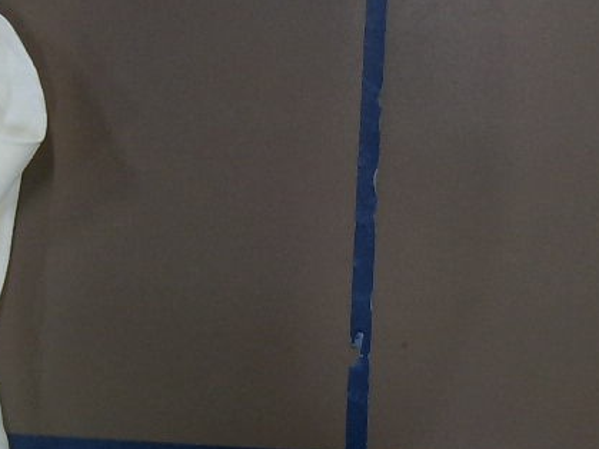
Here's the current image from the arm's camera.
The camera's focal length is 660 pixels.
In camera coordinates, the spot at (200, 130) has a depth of 0.325 m.
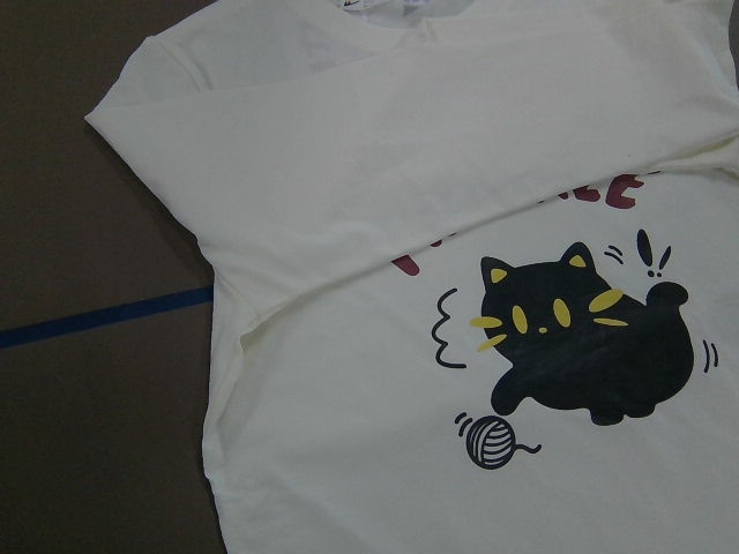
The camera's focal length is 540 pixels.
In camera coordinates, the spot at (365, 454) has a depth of 0.312 m.
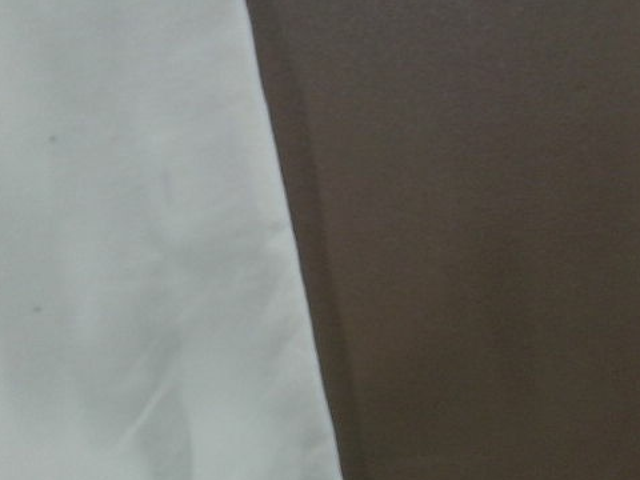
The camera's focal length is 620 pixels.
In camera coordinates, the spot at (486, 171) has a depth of 0.164 m.
